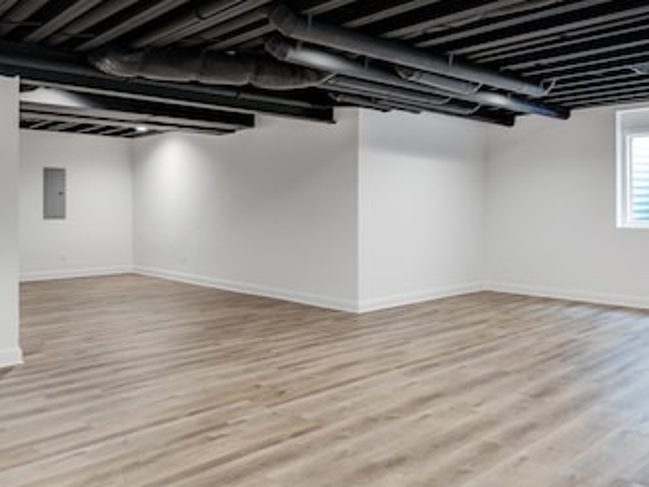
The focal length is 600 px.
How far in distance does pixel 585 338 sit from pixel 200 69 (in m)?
4.41

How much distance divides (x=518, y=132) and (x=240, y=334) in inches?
205

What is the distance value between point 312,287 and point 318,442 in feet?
14.7

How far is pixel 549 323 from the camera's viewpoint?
22.2 feet

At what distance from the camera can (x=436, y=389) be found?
439 centimetres

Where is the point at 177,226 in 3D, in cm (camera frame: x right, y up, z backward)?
(-248, 30, -1008)

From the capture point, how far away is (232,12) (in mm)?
3807

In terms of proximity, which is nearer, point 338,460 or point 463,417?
point 338,460

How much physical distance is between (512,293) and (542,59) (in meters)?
4.30

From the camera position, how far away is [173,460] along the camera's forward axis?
3.19 meters

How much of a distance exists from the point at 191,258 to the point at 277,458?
6.88 meters

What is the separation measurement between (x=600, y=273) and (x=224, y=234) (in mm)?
5300

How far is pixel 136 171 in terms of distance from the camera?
36.3 feet

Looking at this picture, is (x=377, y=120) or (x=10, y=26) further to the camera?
(x=377, y=120)

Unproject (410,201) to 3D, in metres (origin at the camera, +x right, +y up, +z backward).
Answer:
(1.13, 0.58, -7.97)

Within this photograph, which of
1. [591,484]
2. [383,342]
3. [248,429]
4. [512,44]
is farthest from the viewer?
[383,342]

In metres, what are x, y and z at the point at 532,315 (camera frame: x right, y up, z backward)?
(2.43, -0.82, -7.23)

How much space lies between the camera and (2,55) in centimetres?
458

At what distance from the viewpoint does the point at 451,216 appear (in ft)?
28.3

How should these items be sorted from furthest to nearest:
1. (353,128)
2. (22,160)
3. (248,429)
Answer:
(22,160) > (353,128) > (248,429)

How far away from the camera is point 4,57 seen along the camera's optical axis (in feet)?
15.1

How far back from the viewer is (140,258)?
11018 mm

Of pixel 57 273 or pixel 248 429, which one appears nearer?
pixel 248 429
